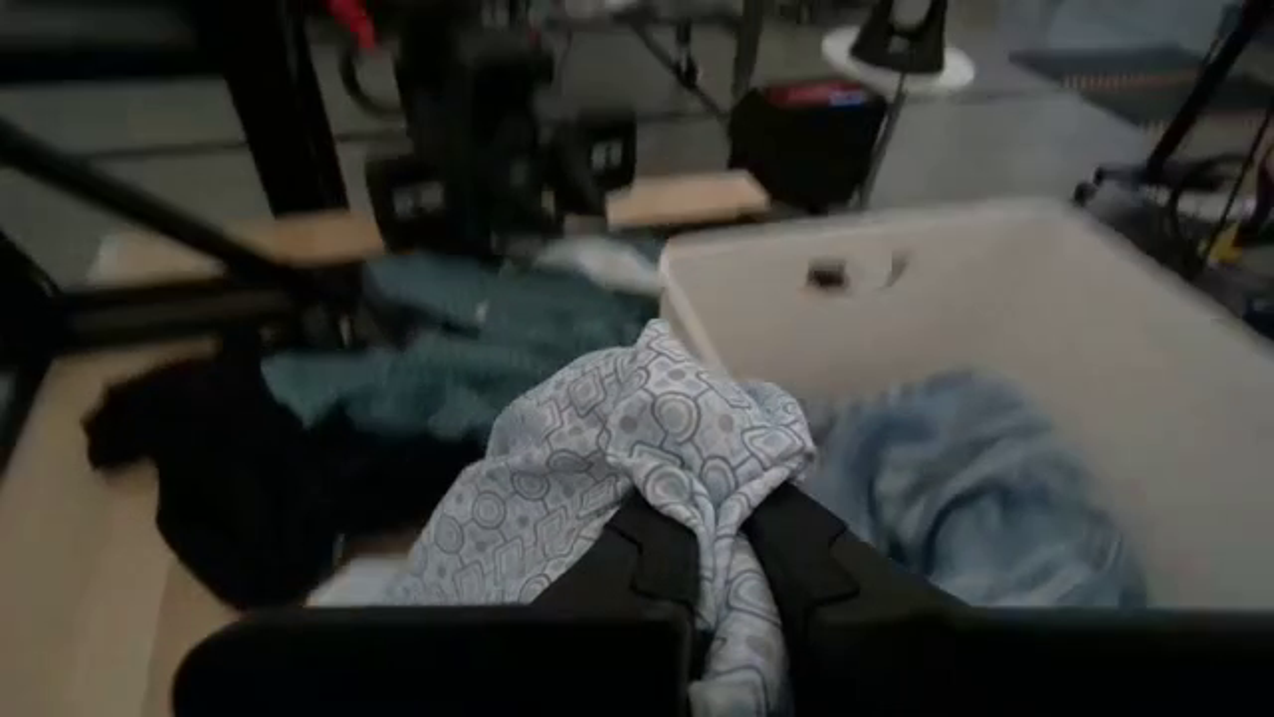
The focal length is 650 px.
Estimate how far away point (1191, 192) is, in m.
2.175
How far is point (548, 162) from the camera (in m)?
0.440
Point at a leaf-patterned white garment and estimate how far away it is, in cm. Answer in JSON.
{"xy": [639, 421], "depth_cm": 9.6}
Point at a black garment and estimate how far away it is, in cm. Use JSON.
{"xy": [275, 486], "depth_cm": 40.7}
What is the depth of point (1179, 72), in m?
3.395
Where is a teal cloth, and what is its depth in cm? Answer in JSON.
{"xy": [528, 317], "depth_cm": 50.4}
